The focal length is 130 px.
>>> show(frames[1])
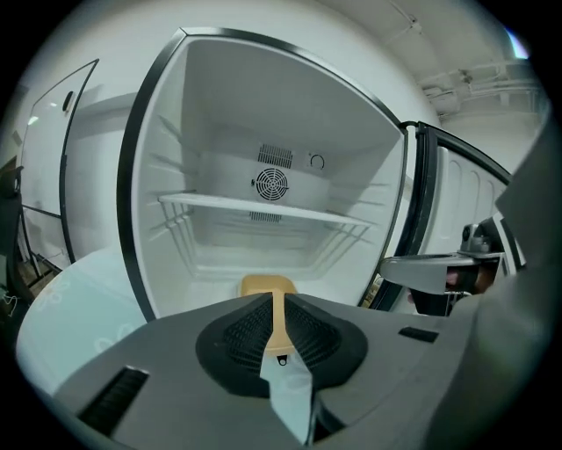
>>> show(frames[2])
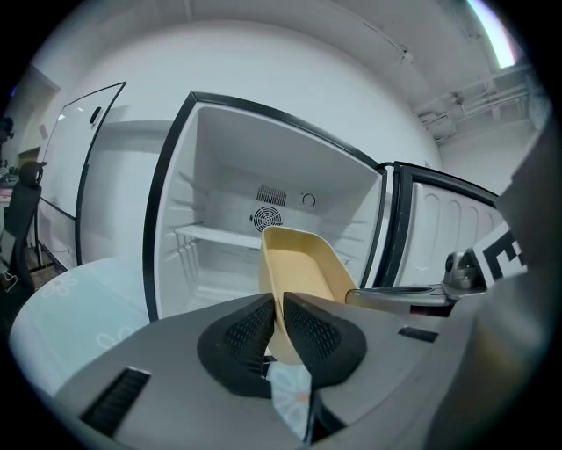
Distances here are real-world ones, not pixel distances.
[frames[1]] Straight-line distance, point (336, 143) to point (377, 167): 11.4 centimetres.
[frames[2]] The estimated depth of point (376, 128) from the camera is 76.2 centimetres.
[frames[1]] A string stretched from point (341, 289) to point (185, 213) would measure 38.4 centimetres.
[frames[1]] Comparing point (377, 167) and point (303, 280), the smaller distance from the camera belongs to point (377, 167).
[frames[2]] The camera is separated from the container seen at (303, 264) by 19.2 centimetres.
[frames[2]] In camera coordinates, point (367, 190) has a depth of 26.9 centimetres.
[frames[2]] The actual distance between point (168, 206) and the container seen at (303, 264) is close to 21.1 centimetres.
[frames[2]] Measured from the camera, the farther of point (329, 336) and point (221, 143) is point (221, 143).
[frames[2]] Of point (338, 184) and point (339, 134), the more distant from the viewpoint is point (339, 134).
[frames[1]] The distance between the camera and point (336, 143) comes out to 27.8 centimetres.
